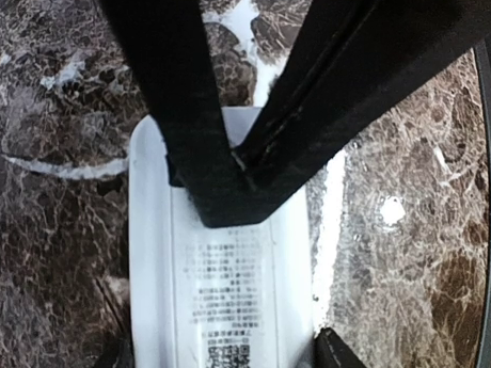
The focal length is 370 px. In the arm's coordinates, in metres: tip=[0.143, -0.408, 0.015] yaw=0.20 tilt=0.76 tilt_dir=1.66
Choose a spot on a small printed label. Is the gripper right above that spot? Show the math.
Small printed label: pixel (223, 276)
Going straight down, the gripper lands at: (227, 350)
Offset right in the image ≈ -0.003 m
Offset up in the image ≈ 0.022 m
Image right, in the arm's axes = (cos(yaw), sin(yaw)) = (cos(0.20), sin(0.20)) = (0.980, 0.199)
Image up, in the arm's axes = (-sin(yaw), cos(yaw)) = (-0.199, 0.980)
Move = offset right × image right + offset up × image up = -0.003 × (0.980, 0.199) + 0.022 × (-0.199, 0.980) = (-0.007, 0.021) m
New position = tip + move = (0.143, -0.408) + (-0.007, 0.021) = (0.136, -0.387) m
Length of the move = √((-0.007)² + 0.021²) = 0.022 m
Lined up (within 0.02 m)? 0.022 ≥ 0.02, so no
